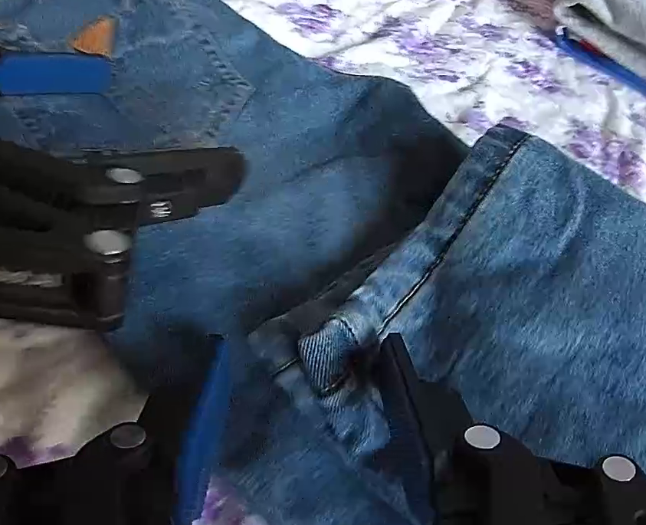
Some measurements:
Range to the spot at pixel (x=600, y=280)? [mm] 125 mm
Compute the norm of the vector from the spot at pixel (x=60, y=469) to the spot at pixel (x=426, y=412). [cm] 7.1 cm
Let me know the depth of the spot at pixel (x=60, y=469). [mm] 71 mm
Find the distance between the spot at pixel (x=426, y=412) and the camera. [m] 0.089 m
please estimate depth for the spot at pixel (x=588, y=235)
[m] 0.133 m
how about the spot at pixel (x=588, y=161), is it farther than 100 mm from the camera yes
